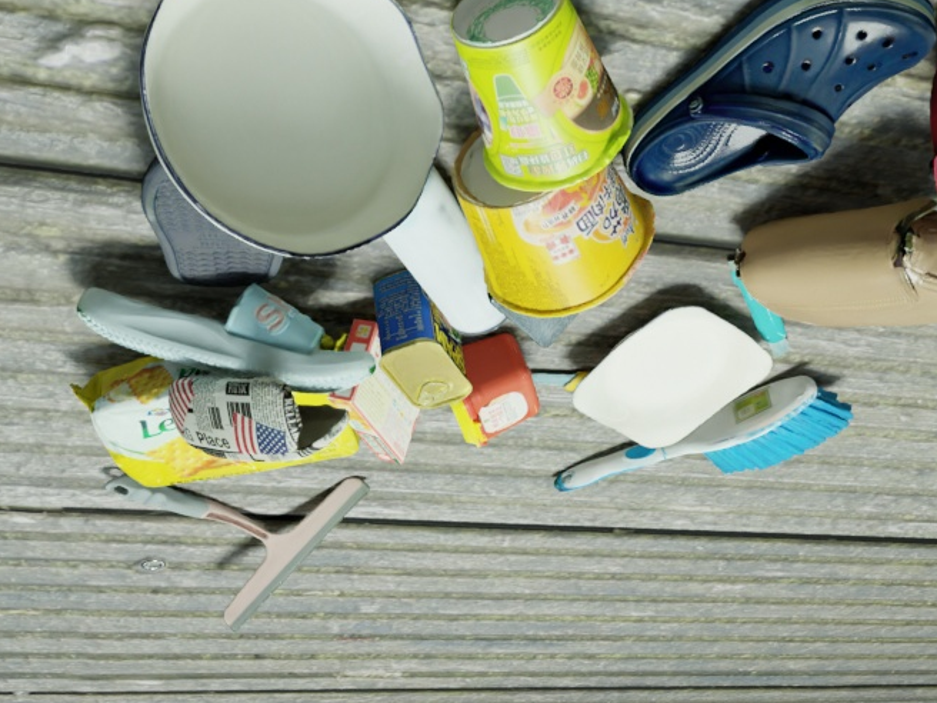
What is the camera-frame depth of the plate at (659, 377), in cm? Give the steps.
Opposite edges: (601, 424), (736, 327)
Physical size across the line of sight ≈ 16.1 cm
Apparent size = √((736 − 601)² + (424 − 327)²) = 166 px
Focal length ≈ 1310 px
Depth = focal length × physical size ÷ apparent size = 1310 × 16.1 ÷ 166 = 127.1 cm
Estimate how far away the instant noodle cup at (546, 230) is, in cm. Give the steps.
Opposite edges: (463, 213), (655, 213)
Physical size across the line of sight ≈ 14.4 cm
Apparent size = 655 − 463 = 192 px
Depth = focal length × physical size ÷ apparent size = 1310 × 14.4 ÷ 192 = 98.2 cm
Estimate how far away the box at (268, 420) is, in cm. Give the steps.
Opposite edges: (169, 407), (344, 429)
Physical size across the line of sight ≈ 14.3 cm
Apparent size = √((344 − 169)² + (429 − 407)²) = 176 px
Depth = focal length × physical size ÷ apparent size = 1310 × 14.3 ÷ 176 = 106.4 cm
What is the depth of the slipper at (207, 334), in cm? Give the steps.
Opposite edges: (77, 311), (362, 381)
Physical size across the line of sight ≈ 23.9 cm
Apparent size = √((362 − 77)² + (381 − 311)²) = 293 px
Depth = focal length × physical size ÷ apparent size = 1310 × 23.9 ÷ 293 = 106.9 cm
